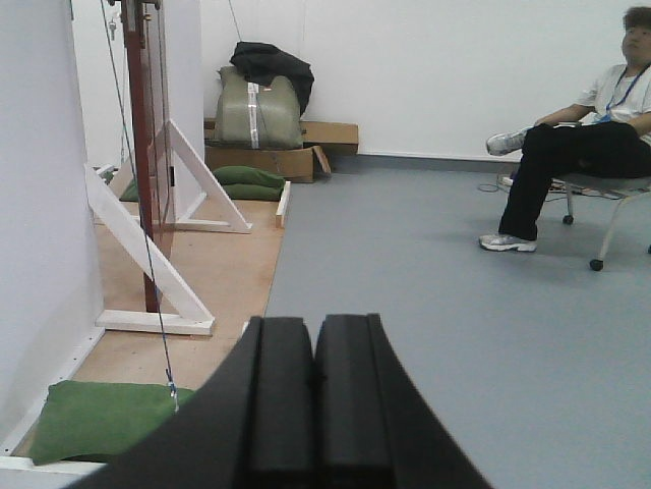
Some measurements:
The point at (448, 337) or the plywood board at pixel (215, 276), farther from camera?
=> plywood board at pixel (215, 276)
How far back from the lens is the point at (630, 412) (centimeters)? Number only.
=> 152.3
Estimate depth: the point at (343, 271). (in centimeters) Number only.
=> 231.6
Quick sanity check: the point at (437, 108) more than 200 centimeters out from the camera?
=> yes
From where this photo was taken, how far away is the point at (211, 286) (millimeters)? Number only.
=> 2090
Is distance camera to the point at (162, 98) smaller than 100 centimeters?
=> no
